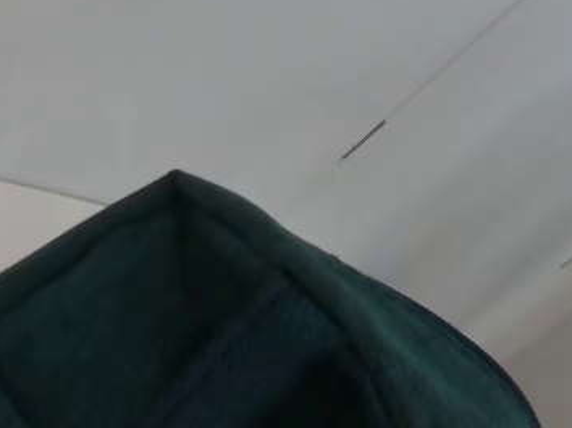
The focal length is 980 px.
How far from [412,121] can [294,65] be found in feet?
0.611

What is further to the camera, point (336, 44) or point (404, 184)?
point (404, 184)

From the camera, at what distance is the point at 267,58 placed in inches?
23.34

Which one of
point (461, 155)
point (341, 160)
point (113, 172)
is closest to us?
point (113, 172)

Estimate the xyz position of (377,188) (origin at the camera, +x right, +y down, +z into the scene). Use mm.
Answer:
(78, -22, 845)

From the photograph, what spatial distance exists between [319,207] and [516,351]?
3.680 ft

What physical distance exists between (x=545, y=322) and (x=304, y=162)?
45.08 inches

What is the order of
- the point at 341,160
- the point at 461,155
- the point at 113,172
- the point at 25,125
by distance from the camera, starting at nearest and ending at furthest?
the point at 25,125 < the point at 113,172 < the point at 341,160 < the point at 461,155

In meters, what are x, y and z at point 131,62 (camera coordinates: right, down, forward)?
(-0.083, -0.082, 0.524)

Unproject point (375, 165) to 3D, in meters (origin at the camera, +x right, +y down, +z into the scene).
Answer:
(0.073, -0.040, 0.808)

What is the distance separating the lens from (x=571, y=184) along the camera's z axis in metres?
1.148

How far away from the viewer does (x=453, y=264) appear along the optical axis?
3.774 ft

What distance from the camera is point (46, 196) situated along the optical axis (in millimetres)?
579

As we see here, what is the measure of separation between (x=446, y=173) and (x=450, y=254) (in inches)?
8.84

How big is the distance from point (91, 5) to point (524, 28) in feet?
1.294

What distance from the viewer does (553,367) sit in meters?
1.846

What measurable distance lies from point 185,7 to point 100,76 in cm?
5.8

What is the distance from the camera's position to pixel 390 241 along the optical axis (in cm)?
97.2

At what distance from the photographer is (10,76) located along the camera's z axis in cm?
48.2

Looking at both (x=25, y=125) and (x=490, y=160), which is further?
(x=490, y=160)

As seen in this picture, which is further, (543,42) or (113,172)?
(543,42)

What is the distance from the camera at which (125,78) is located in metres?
0.533

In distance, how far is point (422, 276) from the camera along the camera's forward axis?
3.698 ft
